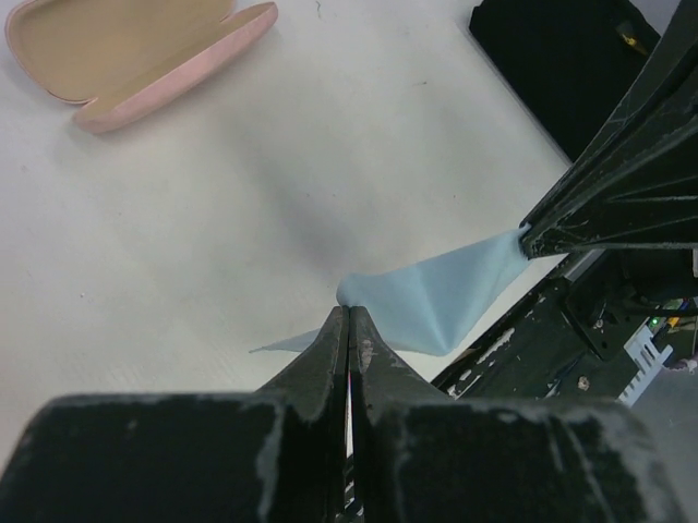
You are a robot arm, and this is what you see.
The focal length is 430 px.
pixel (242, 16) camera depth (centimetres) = 31
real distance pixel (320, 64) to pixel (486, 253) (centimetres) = 25
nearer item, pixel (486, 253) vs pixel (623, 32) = pixel (486, 253)
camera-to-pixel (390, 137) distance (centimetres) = 36
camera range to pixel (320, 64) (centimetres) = 35
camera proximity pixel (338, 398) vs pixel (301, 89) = pixel (338, 398)
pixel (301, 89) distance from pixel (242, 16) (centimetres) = 7
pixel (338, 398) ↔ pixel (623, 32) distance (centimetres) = 42
